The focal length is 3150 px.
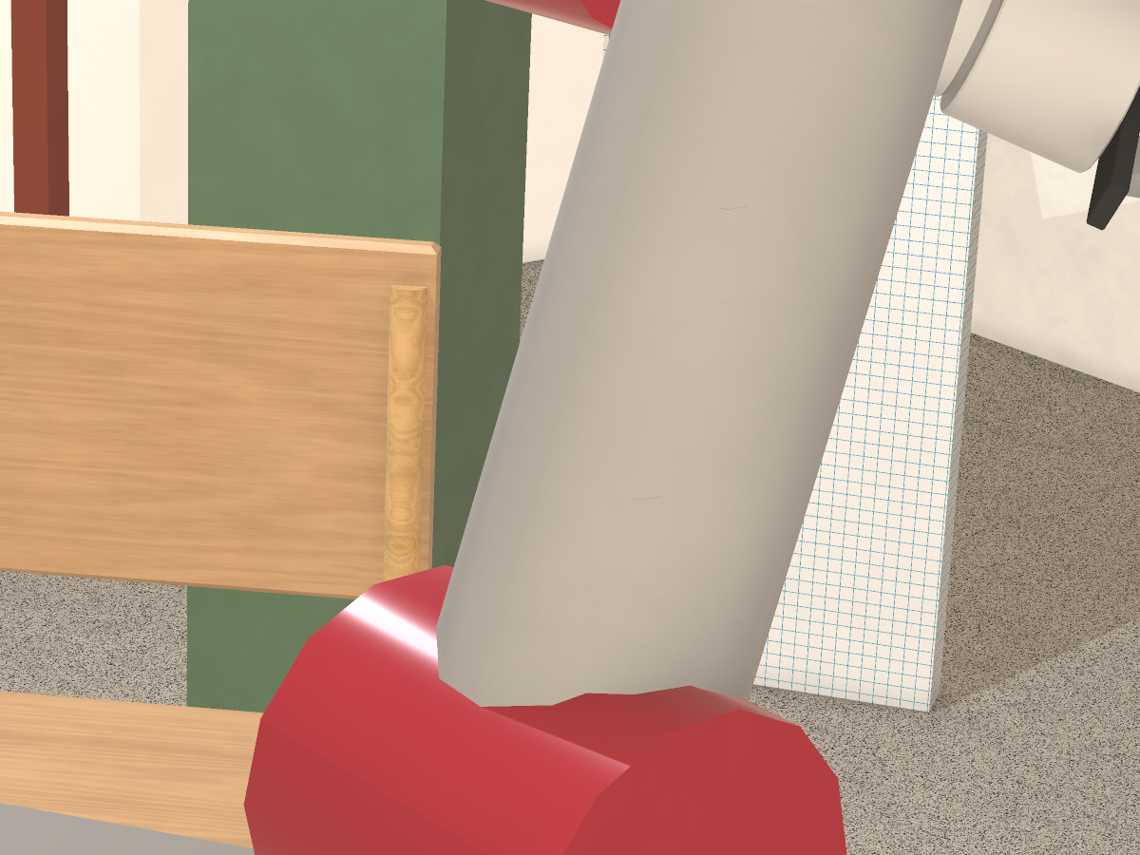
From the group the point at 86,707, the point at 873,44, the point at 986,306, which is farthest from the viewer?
the point at 986,306

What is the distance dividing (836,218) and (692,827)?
153mm

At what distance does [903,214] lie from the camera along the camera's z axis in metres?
3.469

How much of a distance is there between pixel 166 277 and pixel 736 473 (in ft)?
5.257

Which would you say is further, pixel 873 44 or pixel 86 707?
pixel 86 707

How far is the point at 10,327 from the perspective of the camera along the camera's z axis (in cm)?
236.3

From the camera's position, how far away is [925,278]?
348.4cm

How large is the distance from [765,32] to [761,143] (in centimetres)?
2.7

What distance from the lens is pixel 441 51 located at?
123.86 inches

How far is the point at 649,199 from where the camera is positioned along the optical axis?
0.770 metres

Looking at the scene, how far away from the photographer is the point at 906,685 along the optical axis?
3.638 metres

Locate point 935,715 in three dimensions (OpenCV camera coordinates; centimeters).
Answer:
(42.2, 33.3, 364.0)

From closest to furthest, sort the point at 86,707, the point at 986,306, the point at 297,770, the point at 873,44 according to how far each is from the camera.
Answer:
the point at 873,44 < the point at 297,770 < the point at 86,707 < the point at 986,306

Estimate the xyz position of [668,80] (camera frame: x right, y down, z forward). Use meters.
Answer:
(0.024, -0.085, 0.769)

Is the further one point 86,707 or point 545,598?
point 86,707

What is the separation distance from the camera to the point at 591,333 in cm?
77.6

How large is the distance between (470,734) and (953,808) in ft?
8.810

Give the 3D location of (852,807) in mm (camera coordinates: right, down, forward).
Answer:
(305, 410, 3402)

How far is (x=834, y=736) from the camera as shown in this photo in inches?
140.67

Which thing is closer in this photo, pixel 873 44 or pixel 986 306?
pixel 873 44

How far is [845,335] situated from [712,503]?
0.181ft

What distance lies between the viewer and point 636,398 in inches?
30.33

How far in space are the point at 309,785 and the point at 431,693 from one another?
4.3 centimetres
